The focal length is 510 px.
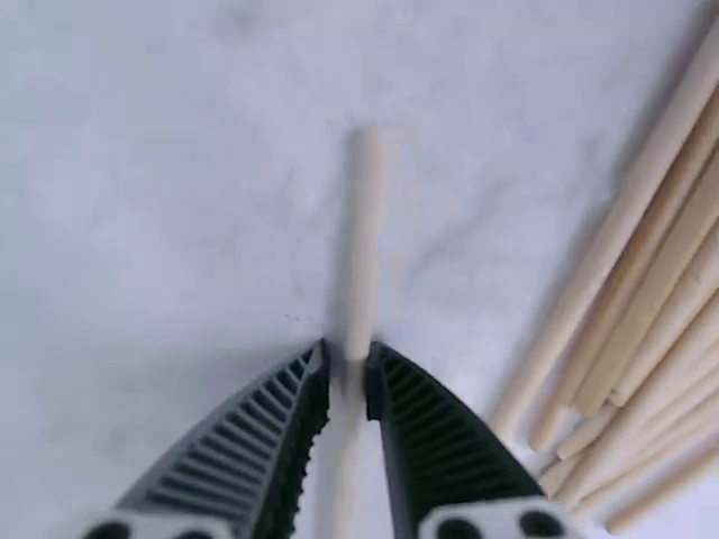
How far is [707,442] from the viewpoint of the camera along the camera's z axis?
15.1 centimetres

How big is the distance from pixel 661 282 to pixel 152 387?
0.430 ft

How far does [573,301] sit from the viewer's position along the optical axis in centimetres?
12.8

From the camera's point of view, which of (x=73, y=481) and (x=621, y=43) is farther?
(x=73, y=481)

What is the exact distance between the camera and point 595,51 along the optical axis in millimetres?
105

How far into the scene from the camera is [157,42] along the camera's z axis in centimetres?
9.9

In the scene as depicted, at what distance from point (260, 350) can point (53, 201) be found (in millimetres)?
58

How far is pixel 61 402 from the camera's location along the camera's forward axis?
0.442 ft

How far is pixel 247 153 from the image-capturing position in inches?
4.31

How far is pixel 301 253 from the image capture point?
120mm

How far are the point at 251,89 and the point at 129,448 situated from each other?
0.104 metres

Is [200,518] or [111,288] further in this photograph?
[111,288]

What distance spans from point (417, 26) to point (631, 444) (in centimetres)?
12.8

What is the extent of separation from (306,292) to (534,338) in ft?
0.202

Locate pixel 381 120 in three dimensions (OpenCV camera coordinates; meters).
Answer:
(0.004, -0.032, 0.108)

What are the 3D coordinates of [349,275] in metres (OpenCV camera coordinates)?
(-0.003, 0.001, 0.124)

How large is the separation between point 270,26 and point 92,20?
0.034 meters

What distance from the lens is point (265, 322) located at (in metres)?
0.128

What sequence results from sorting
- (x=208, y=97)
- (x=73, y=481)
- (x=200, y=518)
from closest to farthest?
(x=200, y=518) → (x=208, y=97) → (x=73, y=481)

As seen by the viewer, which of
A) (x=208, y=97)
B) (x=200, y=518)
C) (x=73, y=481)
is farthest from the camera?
(x=73, y=481)

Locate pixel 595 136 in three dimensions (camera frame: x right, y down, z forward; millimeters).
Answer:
(52, -30, 112)

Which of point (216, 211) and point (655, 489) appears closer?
point (216, 211)

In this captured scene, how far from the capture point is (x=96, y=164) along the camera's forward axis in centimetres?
10.9
